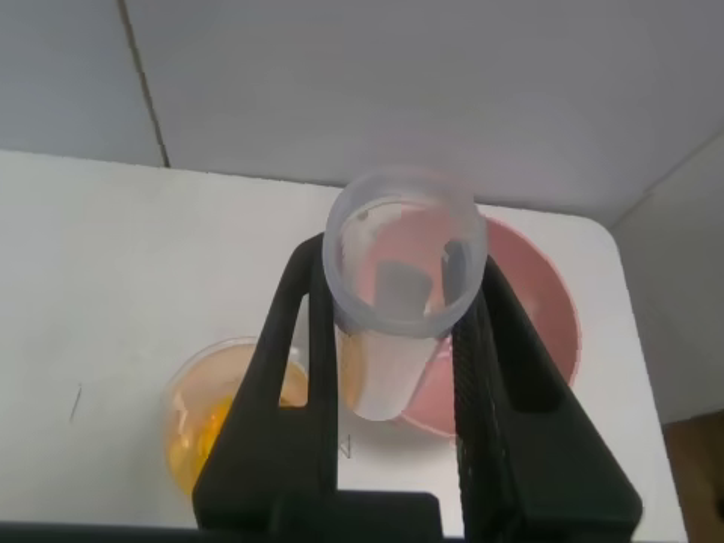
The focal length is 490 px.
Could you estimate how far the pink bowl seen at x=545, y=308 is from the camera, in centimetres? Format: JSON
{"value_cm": 32.0}
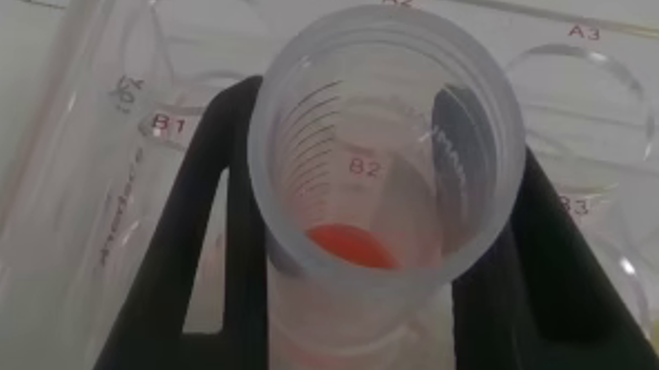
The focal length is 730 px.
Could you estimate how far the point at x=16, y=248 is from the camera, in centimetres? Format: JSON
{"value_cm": 19.8}
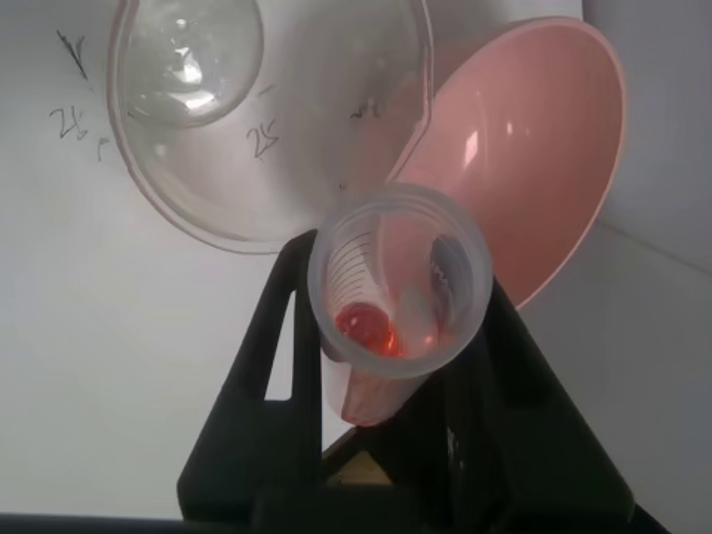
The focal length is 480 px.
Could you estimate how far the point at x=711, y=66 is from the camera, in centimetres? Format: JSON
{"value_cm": 25.9}
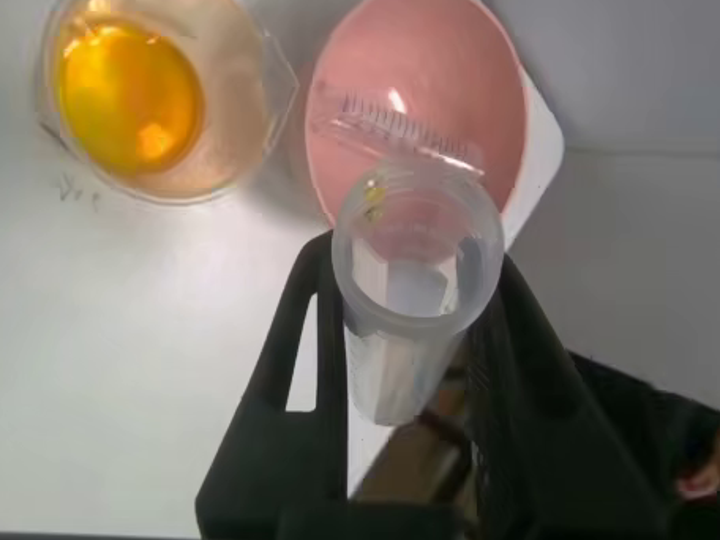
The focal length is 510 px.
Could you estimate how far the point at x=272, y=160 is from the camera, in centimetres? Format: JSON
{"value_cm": 30.8}
